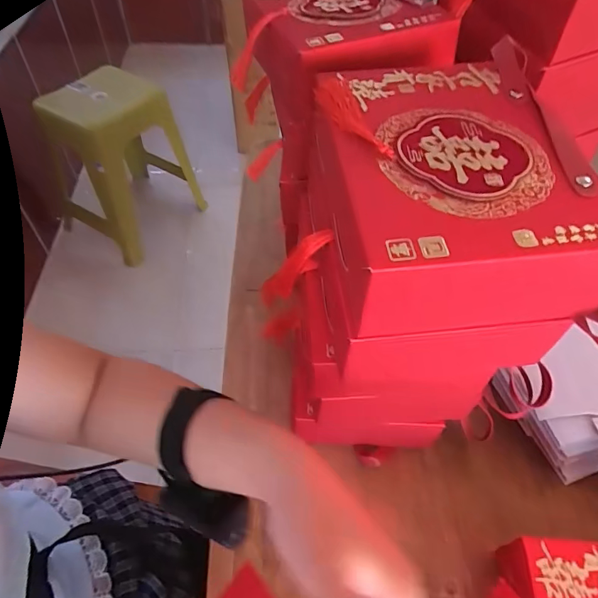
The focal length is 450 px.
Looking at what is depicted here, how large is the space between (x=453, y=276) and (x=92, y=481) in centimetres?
49.4

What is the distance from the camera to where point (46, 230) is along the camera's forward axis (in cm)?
165.4

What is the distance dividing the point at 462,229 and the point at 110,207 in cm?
140.6

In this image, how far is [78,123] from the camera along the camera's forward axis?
1.245 m

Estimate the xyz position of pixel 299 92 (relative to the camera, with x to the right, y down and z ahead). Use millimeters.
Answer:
(0, -163, 354)

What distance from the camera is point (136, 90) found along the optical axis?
4.290 feet

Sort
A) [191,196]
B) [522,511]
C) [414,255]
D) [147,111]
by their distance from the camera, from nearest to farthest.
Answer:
[414,255]
[522,511]
[147,111]
[191,196]

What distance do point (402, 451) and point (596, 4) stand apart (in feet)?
1.300

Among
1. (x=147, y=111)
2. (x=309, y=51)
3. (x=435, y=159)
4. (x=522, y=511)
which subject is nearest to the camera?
(x=435, y=159)

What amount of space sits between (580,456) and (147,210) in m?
1.722

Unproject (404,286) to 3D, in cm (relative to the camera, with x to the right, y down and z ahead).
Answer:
(5.0, -0.6, 21.0)

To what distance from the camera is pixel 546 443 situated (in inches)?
16.63

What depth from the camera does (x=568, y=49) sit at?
1.184ft

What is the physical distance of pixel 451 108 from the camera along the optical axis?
27.7cm

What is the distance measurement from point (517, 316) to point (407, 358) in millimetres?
67

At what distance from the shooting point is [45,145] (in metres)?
1.398

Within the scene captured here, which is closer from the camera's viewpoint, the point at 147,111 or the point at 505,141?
the point at 505,141

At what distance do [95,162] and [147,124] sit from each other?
201 millimetres

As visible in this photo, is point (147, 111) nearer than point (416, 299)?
No

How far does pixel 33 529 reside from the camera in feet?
1.430

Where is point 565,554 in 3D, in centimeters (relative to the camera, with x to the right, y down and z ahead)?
(20.0, 19.2, 33.7)

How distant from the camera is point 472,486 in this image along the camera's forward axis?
1.373 ft

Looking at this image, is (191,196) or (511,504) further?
(191,196)
